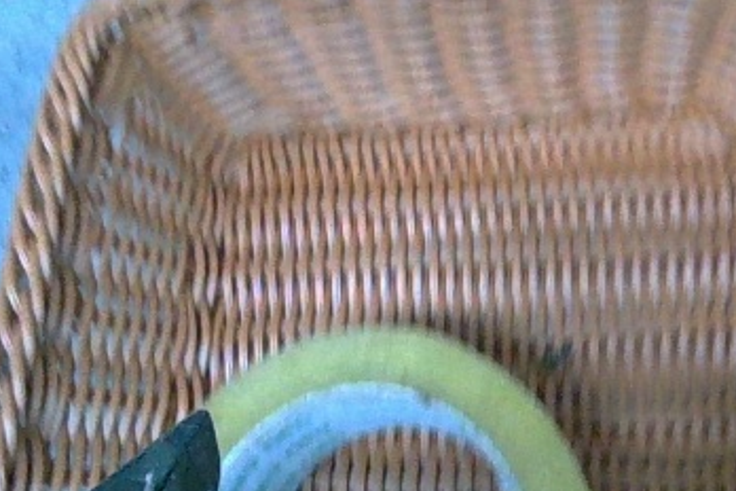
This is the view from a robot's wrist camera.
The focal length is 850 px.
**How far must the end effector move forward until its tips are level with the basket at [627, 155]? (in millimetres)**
178mm

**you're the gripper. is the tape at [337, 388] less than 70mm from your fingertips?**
nope

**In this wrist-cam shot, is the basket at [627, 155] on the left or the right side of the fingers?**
right

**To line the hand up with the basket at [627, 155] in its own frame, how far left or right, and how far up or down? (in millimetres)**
right 38mm, down 43mm

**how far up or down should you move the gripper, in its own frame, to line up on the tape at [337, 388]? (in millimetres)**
down 63mm

